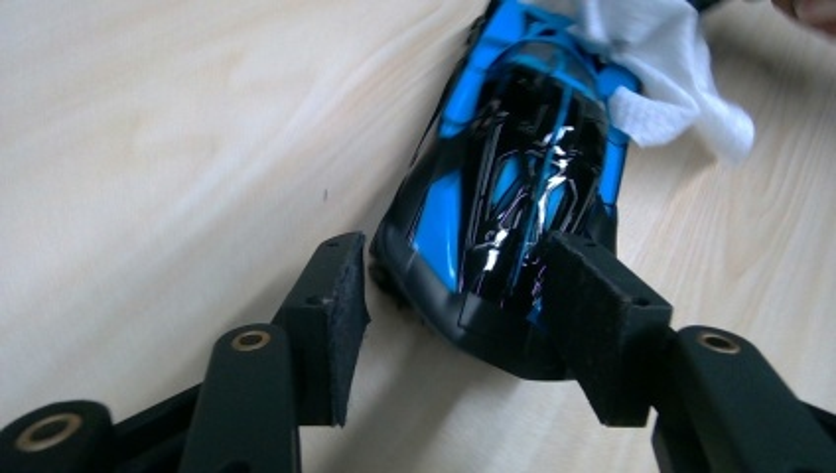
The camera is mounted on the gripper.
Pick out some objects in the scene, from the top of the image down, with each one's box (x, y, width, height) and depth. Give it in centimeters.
- blue black toy car: [371, 0, 268, 380], 11.8 cm
- white cloth: [536, 0, 219, 164], 14.4 cm

